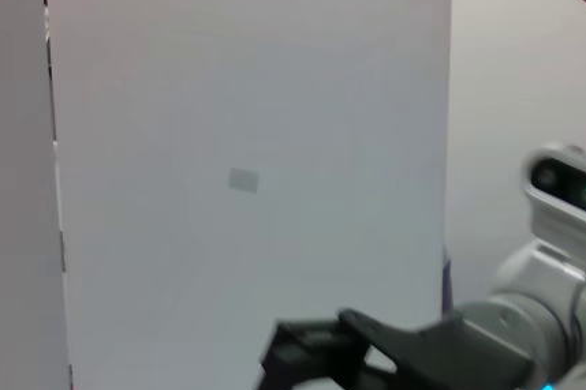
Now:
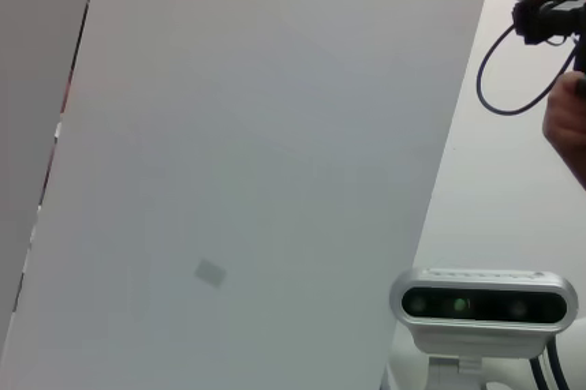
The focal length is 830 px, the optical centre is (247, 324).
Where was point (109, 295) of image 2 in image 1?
[151, 229]
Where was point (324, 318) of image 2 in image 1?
[370, 194]
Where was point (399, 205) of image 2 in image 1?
[419, 55]
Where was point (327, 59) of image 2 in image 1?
out of view
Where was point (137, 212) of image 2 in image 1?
[153, 138]
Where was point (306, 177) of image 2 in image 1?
[315, 53]
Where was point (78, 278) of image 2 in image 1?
[116, 221]
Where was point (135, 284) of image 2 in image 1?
[173, 211]
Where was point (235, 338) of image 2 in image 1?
[286, 239]
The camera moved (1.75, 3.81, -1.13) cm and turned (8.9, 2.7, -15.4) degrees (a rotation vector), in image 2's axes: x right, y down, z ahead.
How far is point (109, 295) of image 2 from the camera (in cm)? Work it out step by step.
Same point in image 1: (151, 229)
Lens distortion: small
With the camera's turn undone = (151, 229) rotated by (-8.9, -2.7, 15.4) degrees = (124, 329)
Shift in y = 329 − 295 = 34 px
Pixels from centre = 329 − 324 = 5 px
Depth = (focal length × move down − pixels from centre × move ahead) / shift = (830 × 3.81 − 5 × (-1.13)) / 34 = (3162.3 − (-5.65)) / 34 = 3167.95 / 34 = 93.2 cm
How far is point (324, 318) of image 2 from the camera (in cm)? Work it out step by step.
Same point in image 1: (370, 194)
Lens distortion: small
With the camera's turn undone = (370, 194) rotated by (-8.9, -2.7, 15.4) degrees = (342, 354)
Shift in y = 354 − 318 = 36 px
Pixels from centre = 354 − 324 = 30 px
Depth = (focal length × move down − pixels from centre × move ahead) / shift = (830 × 3.81 − 30 × (-1.13)) / 36 = (3162.3 − (-33.9)) / 36 = 3196.2 / 36 = 88.8 cm
